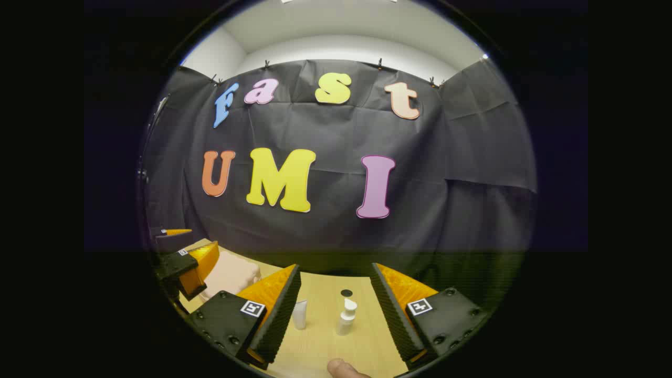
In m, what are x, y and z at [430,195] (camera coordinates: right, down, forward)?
(0.522, -0.058, 0.830)

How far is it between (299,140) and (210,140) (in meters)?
0.646

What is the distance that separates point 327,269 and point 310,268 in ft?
0.320

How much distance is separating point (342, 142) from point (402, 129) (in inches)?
13.04

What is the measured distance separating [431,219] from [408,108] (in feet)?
2.360

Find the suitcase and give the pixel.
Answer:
(231, 275)

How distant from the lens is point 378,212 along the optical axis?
0.798m

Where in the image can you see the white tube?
[300,314]

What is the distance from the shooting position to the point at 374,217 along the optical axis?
0.811 meters

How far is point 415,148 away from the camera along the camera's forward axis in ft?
2.550

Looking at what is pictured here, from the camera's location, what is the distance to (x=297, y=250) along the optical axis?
0.861 m

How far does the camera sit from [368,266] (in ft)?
2.875

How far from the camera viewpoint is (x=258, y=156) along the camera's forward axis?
0.807 meters

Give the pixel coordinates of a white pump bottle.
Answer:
[346, 317]

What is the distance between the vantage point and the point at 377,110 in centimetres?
77.1

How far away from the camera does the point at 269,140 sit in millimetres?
803

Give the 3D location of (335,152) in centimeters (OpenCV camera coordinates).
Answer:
(1.1, -28.3, 78.6)
